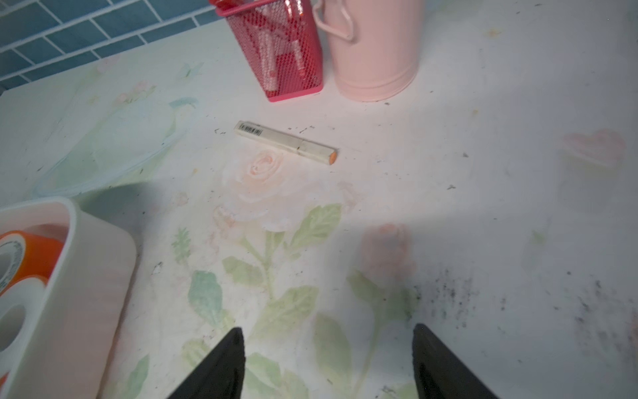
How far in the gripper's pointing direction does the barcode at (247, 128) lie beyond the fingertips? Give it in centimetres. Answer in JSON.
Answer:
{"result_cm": 21}
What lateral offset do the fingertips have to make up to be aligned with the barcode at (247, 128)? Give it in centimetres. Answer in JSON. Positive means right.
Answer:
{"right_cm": -9}
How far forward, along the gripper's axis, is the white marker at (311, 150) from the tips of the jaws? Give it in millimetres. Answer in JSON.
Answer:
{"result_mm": 163}
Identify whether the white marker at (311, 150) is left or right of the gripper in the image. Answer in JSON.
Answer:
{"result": "left"}
